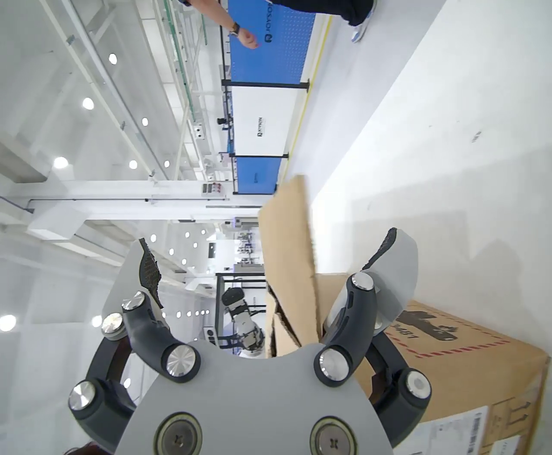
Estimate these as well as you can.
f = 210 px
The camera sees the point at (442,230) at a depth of 20.9 cm.
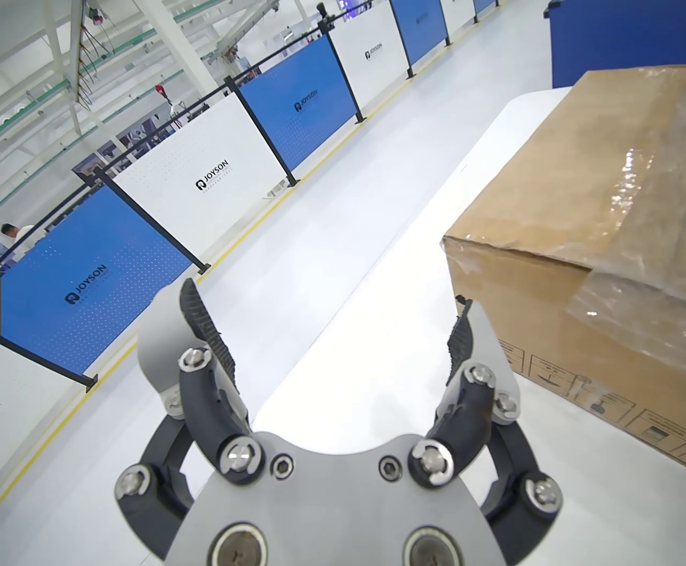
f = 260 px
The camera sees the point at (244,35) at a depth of 689.8 cm.
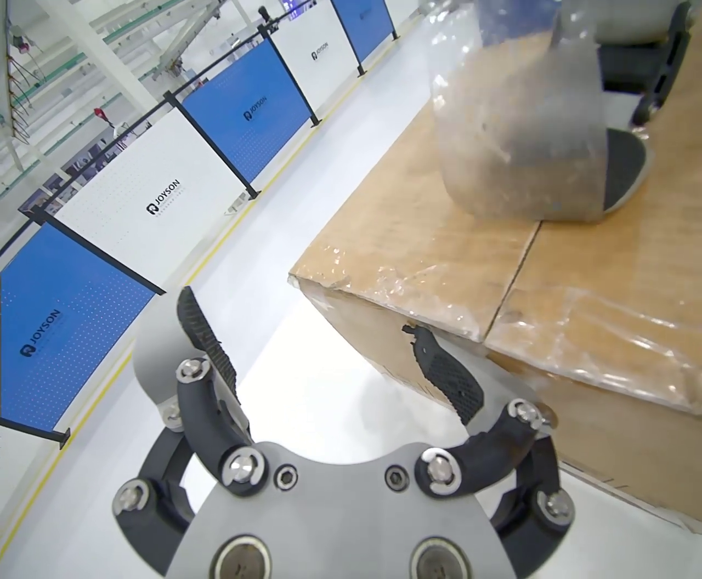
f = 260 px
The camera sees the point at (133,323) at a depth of 231.6 cm.
